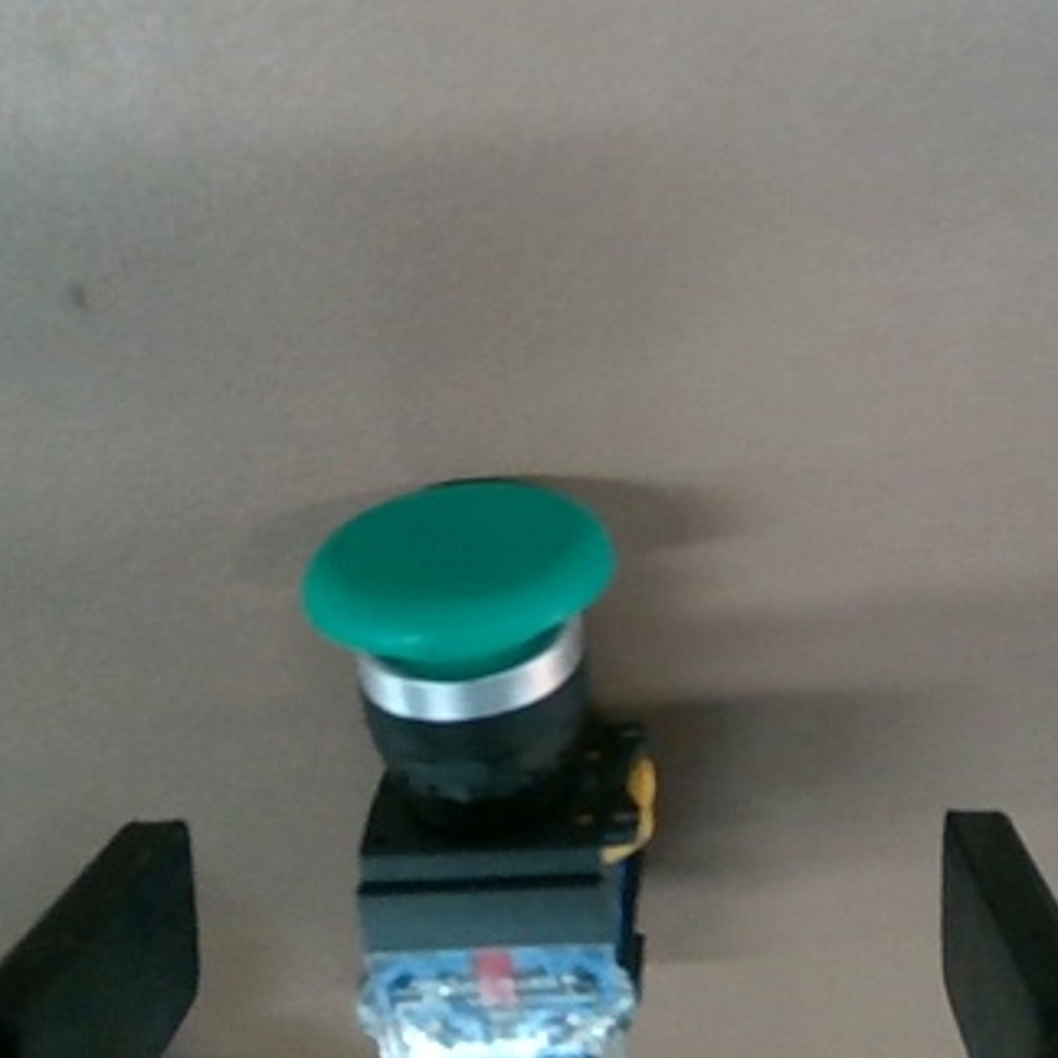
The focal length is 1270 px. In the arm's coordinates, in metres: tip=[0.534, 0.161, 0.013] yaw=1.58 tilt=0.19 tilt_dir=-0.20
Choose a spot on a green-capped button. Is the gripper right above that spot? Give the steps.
Green-capped button: pixel (470, 794)
Where the gripper would land: (576, 844)
Gap right in the picture: about -0.013 m
Gap up in the picture: about 0.009 m
Picture right, in the arm's axes = (cos(yaw), sin(yaw)) = (cos(1.58), sin(1.58)) = (-0.009, 1.000)
Picture up, in the arm's axes = (-sin(yaw), cos(yaw)) = (-1.000, -0.009)
Move = gap right * picture right + gap up * picture up = -0.013 * (-0.009, 1.000) + 0.009 * (-1.000, -0.009) = (-0.009, -0.013) m
Goal = tip + move = (0.534, 0.161) + (-0.009, -0.013) = (0.525, 0.148) m
Distance to move = sqrt((-0.009)^2 + (-0.013)^2) = 0.016 m
Lined up (within 0.02 m)? 0.016 < 0.02, so yes
